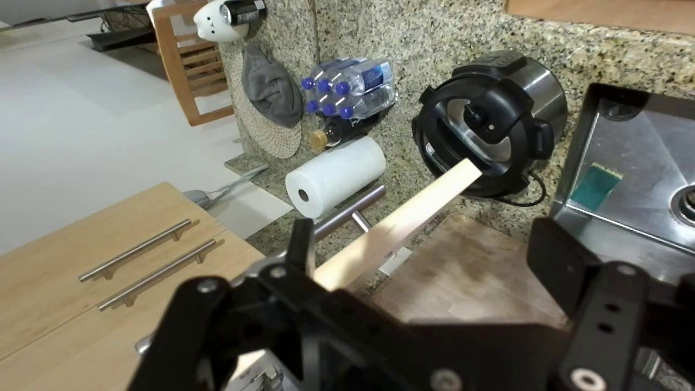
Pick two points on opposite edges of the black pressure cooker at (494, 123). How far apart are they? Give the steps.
Real size ≈ 23.2 cm
Opposite edges: (437, 87), (548, 158)
Size in pixels = √((548 − 437)² + (158 − 87)²) = 132 px
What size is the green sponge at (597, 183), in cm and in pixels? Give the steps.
Real size ≈ 11.5 cm
Opposite edges: (582, 205), (608, 169)
Size in pixels = √((608 − 582)² + (205 − 169)²) = 44 px
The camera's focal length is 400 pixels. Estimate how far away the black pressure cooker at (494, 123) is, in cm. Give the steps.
Depth = focal length × real size ÷ size in pixels = 400 × 23.2 ÷ 132 = 70.3 cm
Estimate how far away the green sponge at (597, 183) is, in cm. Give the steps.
Depth = focal length × real size ÷ size in pixels = 400 × 11.5 ÷ 44 = 104.5 cm
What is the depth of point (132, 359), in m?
0.57
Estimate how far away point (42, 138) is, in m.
1.95
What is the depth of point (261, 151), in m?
1.55
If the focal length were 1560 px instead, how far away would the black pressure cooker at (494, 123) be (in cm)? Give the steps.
Depth = focal length × real size ÷ size in pixels = 1560 × 23.2 ÷ 132 = 274.2 cm
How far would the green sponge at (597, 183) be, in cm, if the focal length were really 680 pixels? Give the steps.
Depth = focal length × real size ÷ size in pixels = 680 × 11.5 ÷ 44 = 177.7 cm
